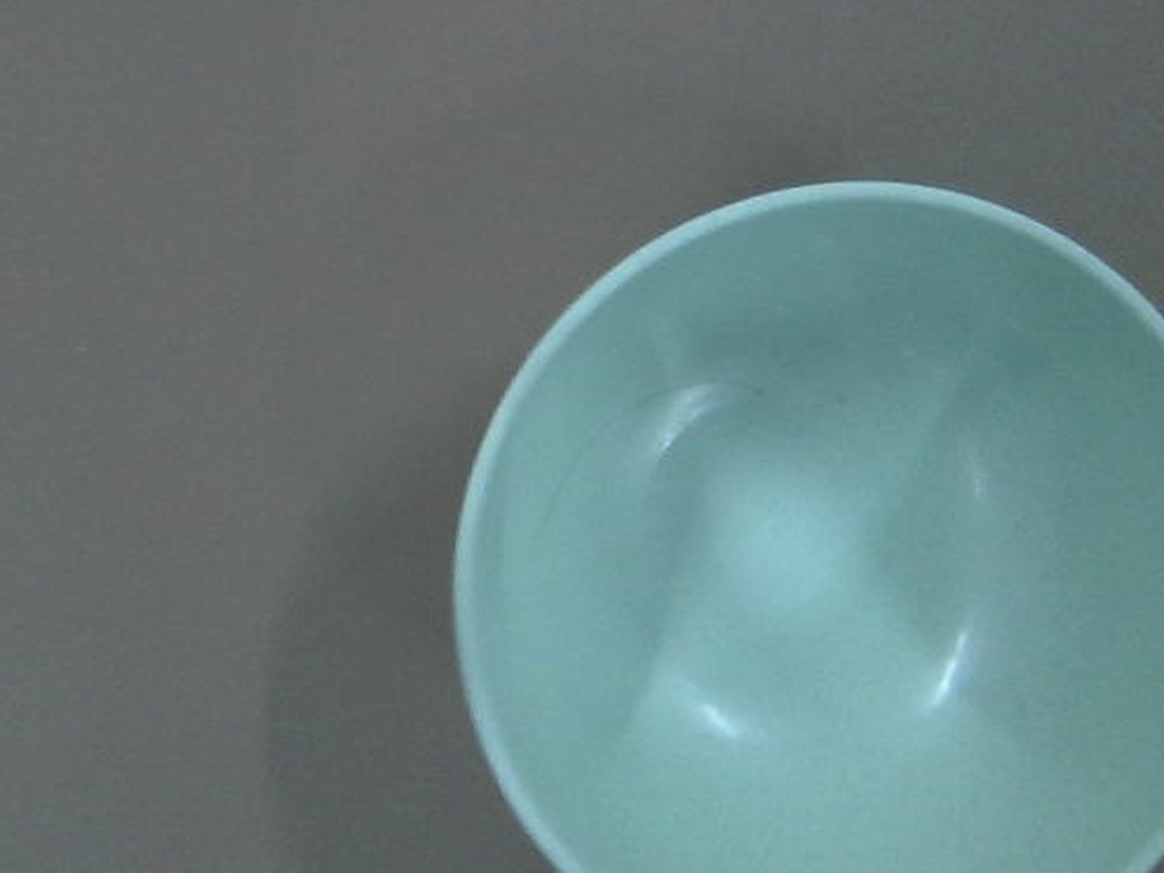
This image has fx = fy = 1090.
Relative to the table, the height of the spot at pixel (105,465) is 0.0 inches.
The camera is 9.3 inches above the table.
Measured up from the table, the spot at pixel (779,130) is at 0.0 inches.
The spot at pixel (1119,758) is 1.6 inches above the table.
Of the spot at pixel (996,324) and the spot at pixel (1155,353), the spot at pixel (996,324) is lower.
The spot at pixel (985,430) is 0.6 inches above the table.
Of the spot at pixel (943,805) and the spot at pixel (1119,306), the spot at pixel (943,805) is lower.
